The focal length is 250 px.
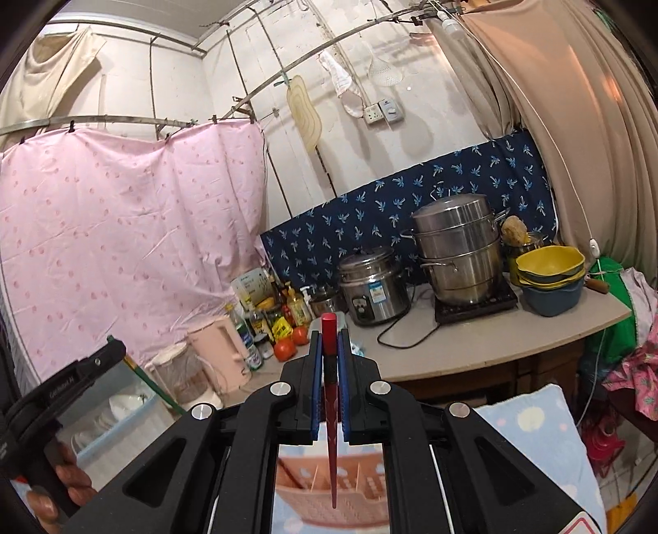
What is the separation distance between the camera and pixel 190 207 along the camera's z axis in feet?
3.334

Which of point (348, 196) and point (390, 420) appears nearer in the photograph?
point (390, 420)

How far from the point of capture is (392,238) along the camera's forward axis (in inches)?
43.39

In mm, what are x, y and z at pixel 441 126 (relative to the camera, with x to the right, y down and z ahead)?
(514, -695, 956)

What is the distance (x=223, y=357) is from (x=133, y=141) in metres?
0.953

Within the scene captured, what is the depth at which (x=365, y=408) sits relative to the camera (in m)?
0.069

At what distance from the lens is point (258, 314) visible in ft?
3.643

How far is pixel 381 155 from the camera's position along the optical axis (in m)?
1.106

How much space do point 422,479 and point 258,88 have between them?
144.2cm

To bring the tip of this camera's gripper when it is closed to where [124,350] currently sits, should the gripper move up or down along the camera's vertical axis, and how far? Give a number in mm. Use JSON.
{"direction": "down", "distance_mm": 32}

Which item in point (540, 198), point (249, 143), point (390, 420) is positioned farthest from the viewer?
point (249, 143)

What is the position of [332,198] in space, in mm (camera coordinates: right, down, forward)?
(9, -398, 1260)

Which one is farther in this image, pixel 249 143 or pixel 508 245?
pixel 249 143

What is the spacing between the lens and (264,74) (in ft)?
3.772

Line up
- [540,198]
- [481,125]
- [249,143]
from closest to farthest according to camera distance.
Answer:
1. [540,198]
2. [481,125]
3. [249,143]

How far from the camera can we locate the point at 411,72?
0.906 meters

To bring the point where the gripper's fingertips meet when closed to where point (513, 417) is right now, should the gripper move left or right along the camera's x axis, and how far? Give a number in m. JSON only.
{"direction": "right", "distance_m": 0.351}

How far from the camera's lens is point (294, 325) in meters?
1.179

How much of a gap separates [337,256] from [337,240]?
0.080m

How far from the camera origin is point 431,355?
0.635 metres

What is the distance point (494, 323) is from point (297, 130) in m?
1.278

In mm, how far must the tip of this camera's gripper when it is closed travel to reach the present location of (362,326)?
878

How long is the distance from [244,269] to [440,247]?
969 mm

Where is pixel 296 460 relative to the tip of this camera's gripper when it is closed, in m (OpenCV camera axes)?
(-0.052, 0.239, 0.176)

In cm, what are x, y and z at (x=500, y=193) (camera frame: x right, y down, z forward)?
(70.8, -34.7, 85.3)

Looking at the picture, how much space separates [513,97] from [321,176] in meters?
1.012
